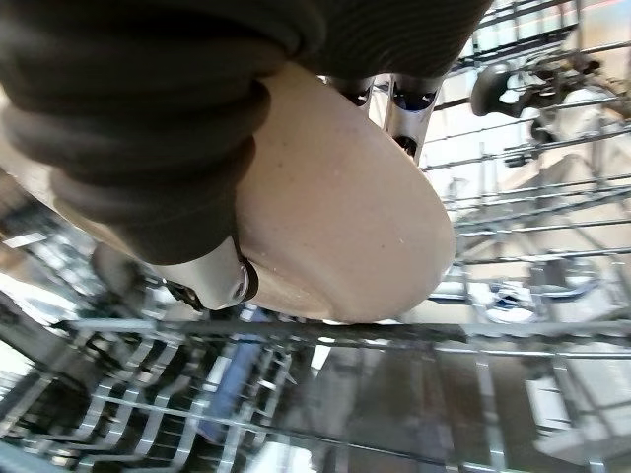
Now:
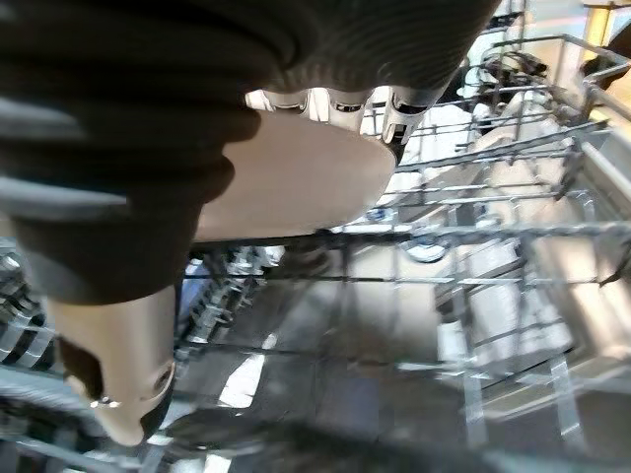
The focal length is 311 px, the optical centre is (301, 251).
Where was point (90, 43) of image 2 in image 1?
on the gripper
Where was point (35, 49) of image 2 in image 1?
on the gripper
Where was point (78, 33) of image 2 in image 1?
on the gripper
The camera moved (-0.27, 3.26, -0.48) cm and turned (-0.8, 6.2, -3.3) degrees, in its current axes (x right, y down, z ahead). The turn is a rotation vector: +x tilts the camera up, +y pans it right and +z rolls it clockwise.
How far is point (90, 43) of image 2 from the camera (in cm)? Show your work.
In image 1: it moves with the camera, so can't triangulate
Depth by eye ≈ 3.9 cm
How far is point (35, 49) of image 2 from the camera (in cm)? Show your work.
In image 1: it moves with the camera, so can't triangulate
Depth by eye ≈ 3.9 cm
